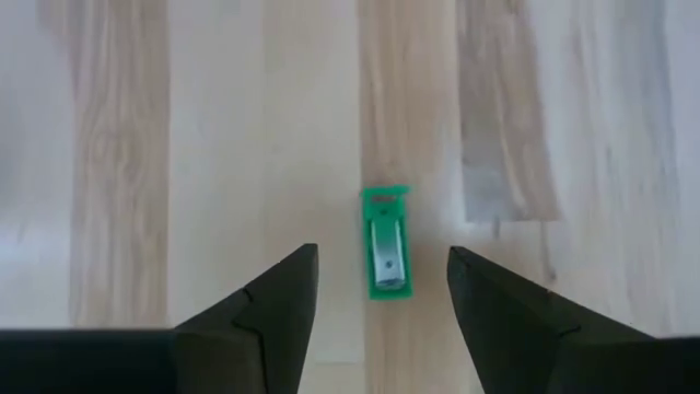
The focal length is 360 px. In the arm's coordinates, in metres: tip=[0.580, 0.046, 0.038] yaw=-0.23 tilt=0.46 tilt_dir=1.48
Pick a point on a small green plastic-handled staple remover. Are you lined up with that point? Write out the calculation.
Small green plastic-handled staple remover: at (389, 279)
Spot straight below the gripper: (382, 254)
Gap right in the picture ~ 0.002 m
Gap up in the picture ~ -0.009 m
Picture right, in the arm's axes = (cos(yaw), sin(yaw)) = (cos(-0.23), sin(-0.23)) = (0.974, -0.228)
Picture up, in the arm's axes = (-sin(yaw), cos(yaw)) = (0.228, 0.974)
Move = gap right * picture right + gap up * picture up = 0.002 * (0.974, -0.228) + (-0.009) * (0.228, 0.974) = (0.000, -0.009) m
New position = tip + move = (0.580, 0.046) + (0.000, -0.009) = (0.580, 0.037) m
Length of the move = sqrt(0.000**2 + (-0.009)**2) = 0.009 m
Lined up (within 0.02 m)? 0.009 < 0.02, so yes
